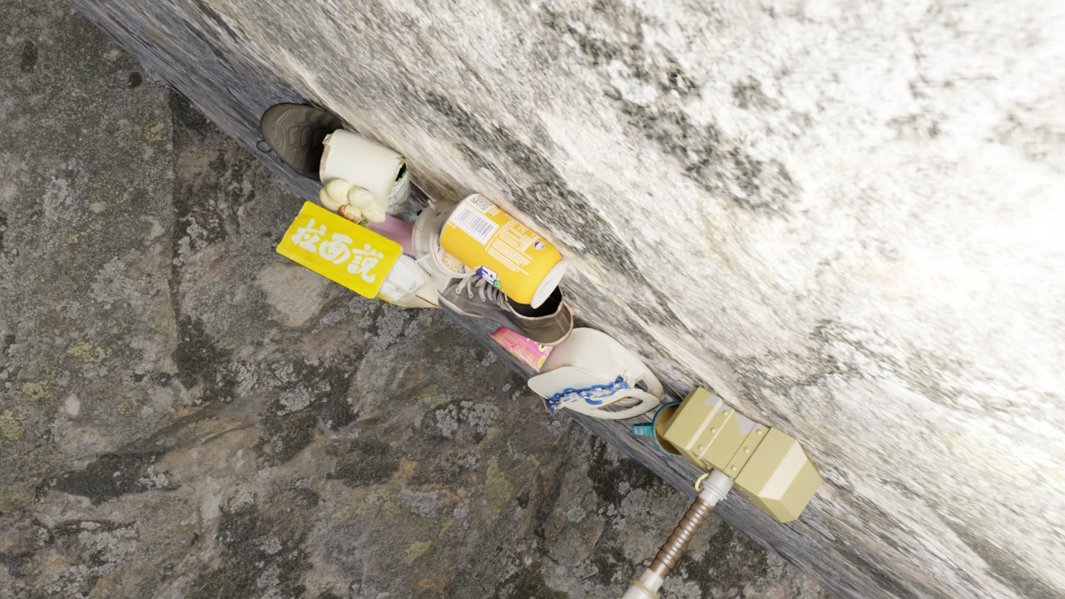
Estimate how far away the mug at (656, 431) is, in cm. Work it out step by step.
Edges: (673, 400), (673, 455)
Real span ≈ 8.8 cm
Span in pixels = 455 - 400 = 55 px
Focal length ≈ 760 px
Depth = focal length × real span / span in pixels = 760 × 8.8 / 55 = 121.6 cm
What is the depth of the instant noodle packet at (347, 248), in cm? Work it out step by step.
Edges: (286, 230), (438, 306)
Real span ≈ 23.9 cm
Span in pixels = √((438 - 286)² + (306 - 230)²) = 170 px
Depth = focal length × real span / span in pixels = 760 × 23.9 / 170 = 106.8 cm
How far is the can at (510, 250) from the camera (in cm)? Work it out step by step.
Edges: (450, 214), (555, 288)
Real span ≈ 15.2 cm
Span in pixels = √((555 - 450)² + (288 - 214)²) = 128 px
Depth = focal length × real span / span in pixels = 760 × 15.2 / 128 = 90.2 cm
